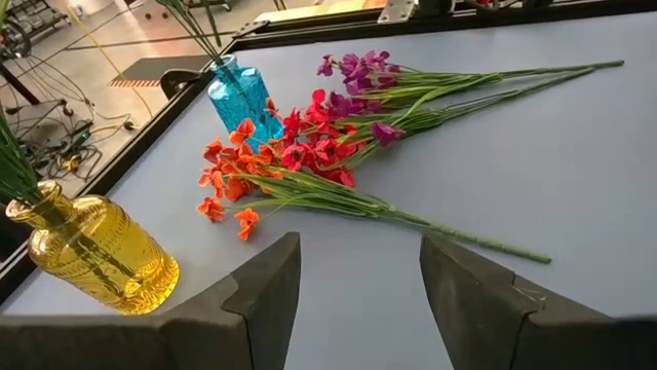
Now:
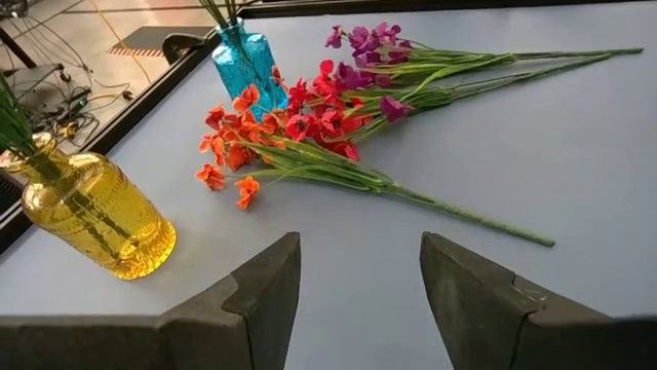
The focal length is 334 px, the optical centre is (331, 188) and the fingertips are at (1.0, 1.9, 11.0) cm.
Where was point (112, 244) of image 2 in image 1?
[117, 283]
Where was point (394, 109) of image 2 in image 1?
[386, 134]
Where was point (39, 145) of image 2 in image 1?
[44, 192]
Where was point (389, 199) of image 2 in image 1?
[386, 223]
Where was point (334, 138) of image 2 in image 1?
[329, 165]
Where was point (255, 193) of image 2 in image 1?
[254, 224]
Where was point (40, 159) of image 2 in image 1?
[46, 206]
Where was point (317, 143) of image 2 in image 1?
[313, 171]
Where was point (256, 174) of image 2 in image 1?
[255, 204]
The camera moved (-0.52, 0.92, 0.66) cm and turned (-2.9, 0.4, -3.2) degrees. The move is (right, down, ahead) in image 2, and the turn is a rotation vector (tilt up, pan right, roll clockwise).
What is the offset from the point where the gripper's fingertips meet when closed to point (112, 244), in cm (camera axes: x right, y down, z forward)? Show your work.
In image 1: (117, 283)
Lens distortion: small
With the camera's turn undone = (117, 283) rotated by (2.9, -0.4, 3.2) degrees = (112, 253)
Disparity in y = 253 - 244 = 9 px, too small to triangulate
Depth by eye ~ 25.4 cm
Right of the camera ~ -16.9 cm
Down from the camera ~ 4.3 cm
From the fingertips = (right, down, depth) - fingertips = (-16.9, 4.3, 25.4) - (1.0, 1.9, 11.0) = (-17.9, 2.4, 14.4) cm
Would the fingertips close on that exact spot? no
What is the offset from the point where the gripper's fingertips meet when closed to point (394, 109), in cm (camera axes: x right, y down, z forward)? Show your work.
In image 1: (386, 134)
Lens distortion: small
With the camera's turn undone = (386, 134) rotated by (2.9, -0.4, 3.2) degrees = (388, 120)
Disparity in y = 120 - 109 = 11 px
Pixels from centre = 120 - 188 = -68 px
Depth = (focal length * move down - pixels from centre * move ahead) / disparity = (334 * 0.92 - (-68) * 0.66) / 11 = (307.28 - (-44.88)) / 11 = 352.16 / 11 = 32.0 cm
Right of the camera = (x - centre x) * depth / focal length = (394 - 331) * 32.0 / 334 = 6.0 cm
Down from the camera = (y - centre y) * depth / focal length = (109 - 188) * 32.0 / 334 = -7.6 cm
From the fingertips = (right, down, depth) - fingertips = (6.0, -7.6, 32.0) - (1.0, 1.9, 11.0) = (5.0, -9.5, 21.0) cm
Would the fingertips close on that exact spot? no
